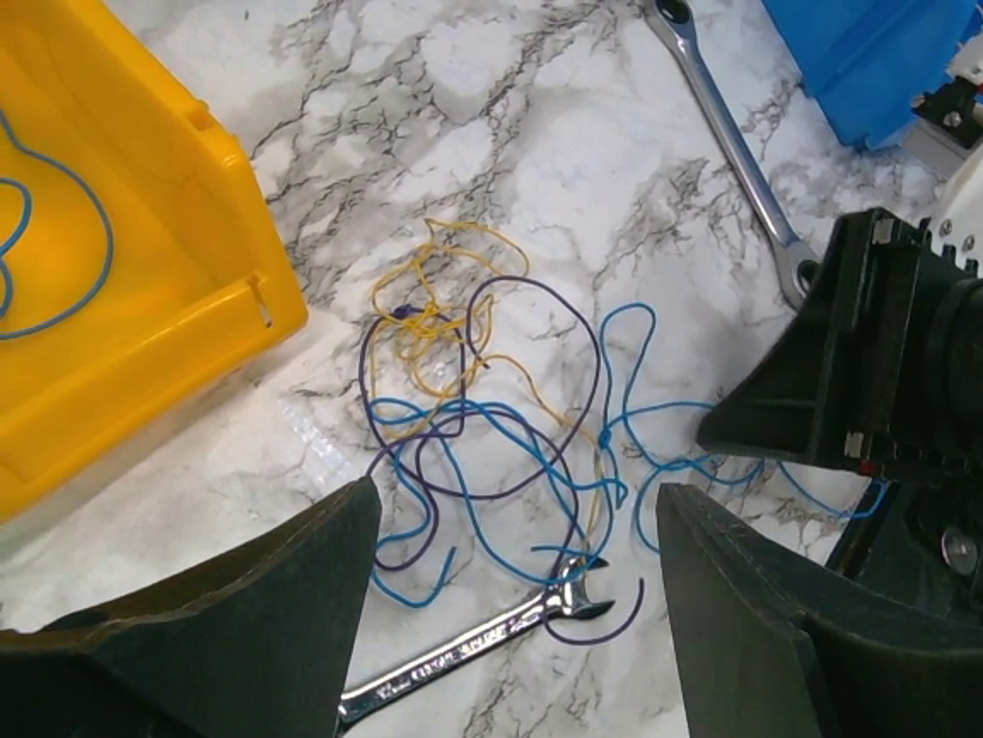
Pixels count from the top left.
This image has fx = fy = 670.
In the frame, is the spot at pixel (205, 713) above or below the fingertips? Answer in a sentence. The spot at pixel (205, 713) appears below the fingertips in the frame.
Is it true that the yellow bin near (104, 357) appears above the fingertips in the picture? Yes.
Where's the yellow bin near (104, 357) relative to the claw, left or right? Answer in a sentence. In this image, the yellow bin near (104, 357) sits on the gripper's left.
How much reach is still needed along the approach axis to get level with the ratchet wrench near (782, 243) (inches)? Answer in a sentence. Counting only the direction the gripper points, the ratchet wrench near (782, 243) is ahead of the jaw tips by 10 inches.
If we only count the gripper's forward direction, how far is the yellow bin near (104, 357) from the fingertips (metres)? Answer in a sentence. Depth-wise, along the approach, the yellow bin near (104, 357) lies in front of the fingers by 0.06 metres.
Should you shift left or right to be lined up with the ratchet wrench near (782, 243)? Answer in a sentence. The side of the gripper that the ratchet wrench near (782, 243) is on is the right.
